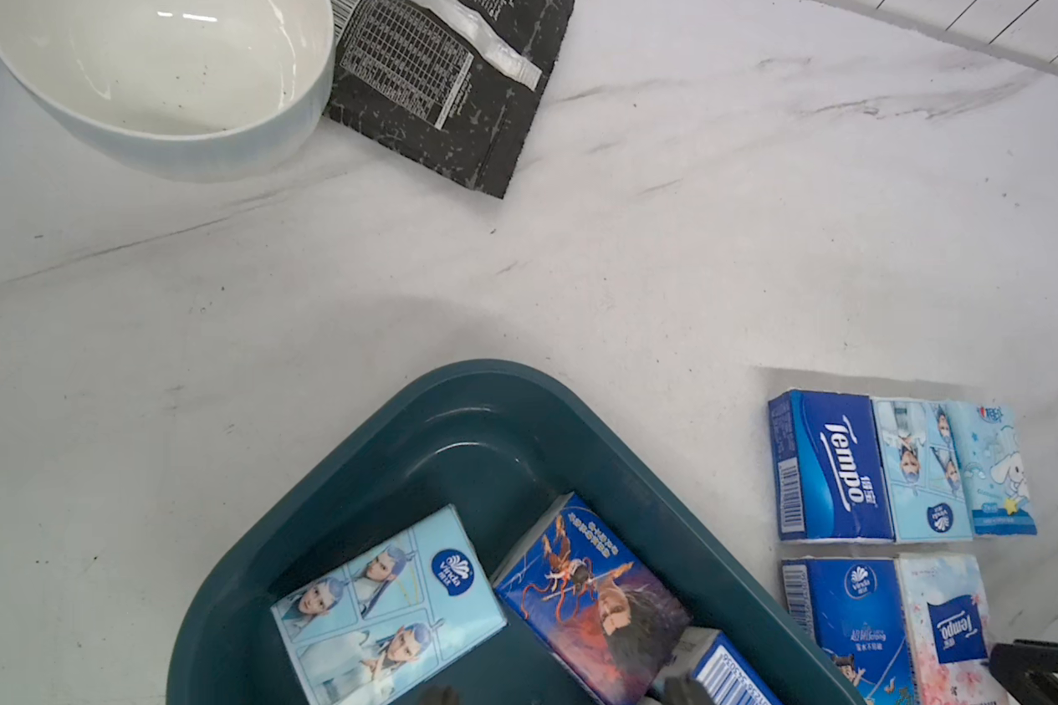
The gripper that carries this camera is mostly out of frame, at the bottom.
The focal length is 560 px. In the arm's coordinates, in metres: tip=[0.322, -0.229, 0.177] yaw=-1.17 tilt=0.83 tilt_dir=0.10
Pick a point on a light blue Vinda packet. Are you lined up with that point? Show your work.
Light blue Vinda packet: at (385, 619)
Spot straight below the gripper: (441, 635)
Offset right in the image ≈ -0.021 m
Offset up in the image ≈ 0.007 m
Image right, in the arm's axes = (cos(yaw), sin(yaw)) = (cos(-1.17), sin(-1.17)) = (0.390, -0.921)
Image up, in the arm's axes = (-sin(yaw), cos(yaw)) = (0.921, 0.390)
Move = offset right × image right + offset up × image up = -0.021 × (0.390, -0.921) + 0.007 × (0.921, 0.390) = (-0.002, 0.022) m
New position = tip + move = (0.322, -0.229) + (-0.002, 0.022) = (0.320, -0.207) m
Length of the move = √((-0.002)² + 0.022²) = 0.022 m
Lined up (within 0.02 m)? 0.022 ≥ 0.02, so no
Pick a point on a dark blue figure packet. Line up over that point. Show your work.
Dark blue figure packet: at (585, 602)
Spot straight below the gripper: (441, 635)
Offset right in the image ≈ 0.057 m
Offset up in the image ≈ 0.011 m
Image right, in the arm's axes = (cos(yaw), sin(yaw)) = (cos(-1.17), sin(-1.17)) = (0.390, -0.921)
Image up, in the arm's axes = (-sin(yaw), cos(yaw)) = (0.921, 0.390)
Move = offset right × image right + offset up × image up = 0.057 × (0.390, -0.921) + 0.011 × (0.921, 0.390) = (0.032, -0.048) m
New position = tip + move = (0.322, -0.229) + (0.032, -0.048) = (0.354, -0.277) m
Length of the move = √(0.032² + (-0.048)²) = 0.058 m
Already lined up (within 0.02 m)? 0.058 ≥ 0.02, so no
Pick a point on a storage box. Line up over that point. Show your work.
Storage box: at (457, 447)
Spot straight below the gripper: (441, 635)
Offset right in the image ≈ 0.006 m
Offset up in the image ≈ 0.073 m
Image right, in the arm's axes = (cos(yaw), sin(yaw)) = (cos(-1.17), sin(-1.17)) = (0.390, -0.921)
Image up, in the arm's axes = (-sin(yaw), cos(yaw)) = (0.921, 0.390)
Move = offset right × image right + offset up × image up = 0.006 × (0.390, -0.921) + 0.073 × (0.921, 0.390) = (0.070, 0.023) m
New position = tip + move = (0.322, -0.229) + (0.070, 0.023) = (0.392, -0.206) m
Length of the move = √(0.070² + 0.023²) = 0.074 m
Already lined up (within 0.02 m)? 0.074 ≥ 0.02, so no
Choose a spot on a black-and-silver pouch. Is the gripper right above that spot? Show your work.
Black-and-silver pouch: at (457, 54)
Spot straight below the gripper: (441, 635)
Offset right in the image ≈ -0.005 m, after correcting for the viewing angle (in raw pixels, the point is right of the landing spot)
Offset up in the image ≈ 0.267 m
Image right, in the arm's axes = (cos(yaw), sin(yaw)) = (cos(-1.17), sin(-1.17)) = (0.390, -0.921)
Image up, in the arm's axes = (-sin(yaw), cos(yaw)) = (0.921, 0.390)
Move = offset right × image right + offset up × image up = -0.005 × (0.390, -0.921) + 0.267 × (0.921, 0.390) = (0.244, 0.109) m
New position = tip + move = (0.322, -0.229) + (0.244, 0.109) = (0.566, -0.120) m
Length of the move = √(0.244² + 0.109²) = 0.267 m
Lined up (within 0.02 m)? 0.267 ≥ 0.02, so no
